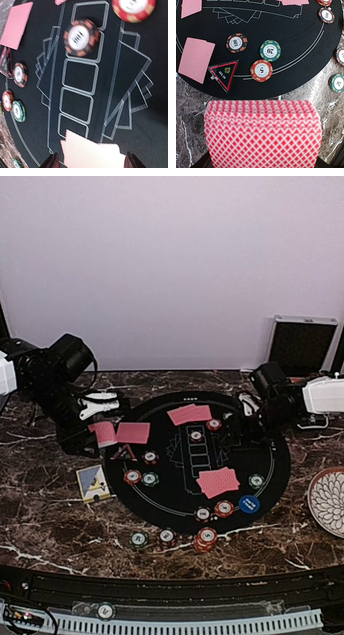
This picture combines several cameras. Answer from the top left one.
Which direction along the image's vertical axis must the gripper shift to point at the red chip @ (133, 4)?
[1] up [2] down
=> 1
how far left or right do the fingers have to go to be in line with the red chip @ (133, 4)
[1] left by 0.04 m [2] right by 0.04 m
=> 2
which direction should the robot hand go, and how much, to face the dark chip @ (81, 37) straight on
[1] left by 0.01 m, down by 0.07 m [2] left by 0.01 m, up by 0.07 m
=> 2
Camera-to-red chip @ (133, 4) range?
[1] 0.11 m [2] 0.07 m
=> 1
